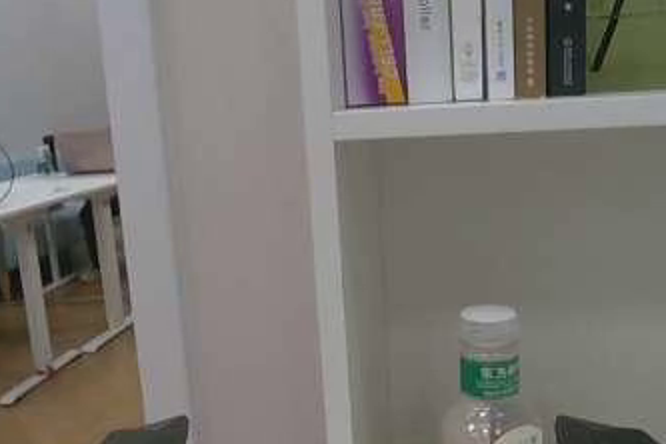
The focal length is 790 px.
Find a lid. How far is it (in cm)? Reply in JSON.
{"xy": [487, 325], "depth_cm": 52.8}
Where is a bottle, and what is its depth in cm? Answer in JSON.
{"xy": [493, 439], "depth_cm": 53.3}
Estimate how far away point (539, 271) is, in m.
0.737
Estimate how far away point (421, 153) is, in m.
0.731
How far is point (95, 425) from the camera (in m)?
2.721
